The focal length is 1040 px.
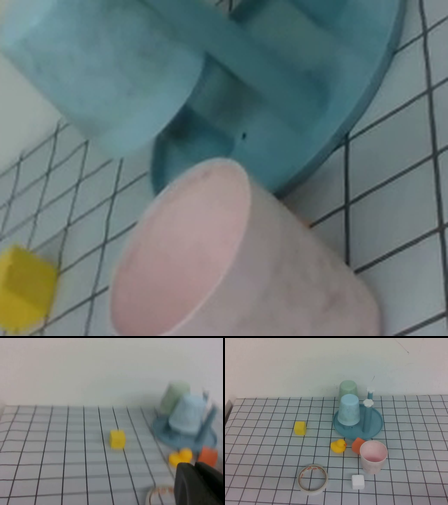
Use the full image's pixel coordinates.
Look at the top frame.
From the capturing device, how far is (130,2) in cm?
50.6

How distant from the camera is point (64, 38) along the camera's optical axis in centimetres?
49.2

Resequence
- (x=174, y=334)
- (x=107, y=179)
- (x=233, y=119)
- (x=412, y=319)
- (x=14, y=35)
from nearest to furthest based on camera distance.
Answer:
(x=174, y=334), (x=412, y=319), (x=14, y=35), (x=233, y=119), (x=107, y=179)

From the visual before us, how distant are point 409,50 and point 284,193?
9.3 centimetres

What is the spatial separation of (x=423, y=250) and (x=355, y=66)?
0.449 ft

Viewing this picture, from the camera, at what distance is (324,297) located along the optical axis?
39.7 centimetres

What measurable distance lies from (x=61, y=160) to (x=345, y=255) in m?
0.365

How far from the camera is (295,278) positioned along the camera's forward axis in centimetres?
38.7

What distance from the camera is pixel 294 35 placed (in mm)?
606

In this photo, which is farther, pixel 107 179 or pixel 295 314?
pixel 107 179

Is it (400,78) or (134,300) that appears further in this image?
(400,78)

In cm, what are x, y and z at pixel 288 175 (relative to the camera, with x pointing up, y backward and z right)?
(-0.3, -52.2, 3.2)

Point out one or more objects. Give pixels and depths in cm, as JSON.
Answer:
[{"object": "stand", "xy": [359, 38], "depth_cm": 54.7}, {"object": "cup", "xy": [240, 286], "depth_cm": 37.2}]

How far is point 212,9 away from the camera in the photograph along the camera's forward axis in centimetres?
50.8

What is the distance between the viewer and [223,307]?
37.2 cm

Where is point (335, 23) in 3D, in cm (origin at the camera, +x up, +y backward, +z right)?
(8.0, -57.5, 6.1)

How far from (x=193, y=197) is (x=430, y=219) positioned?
98 millimetres

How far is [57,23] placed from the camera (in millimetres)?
488
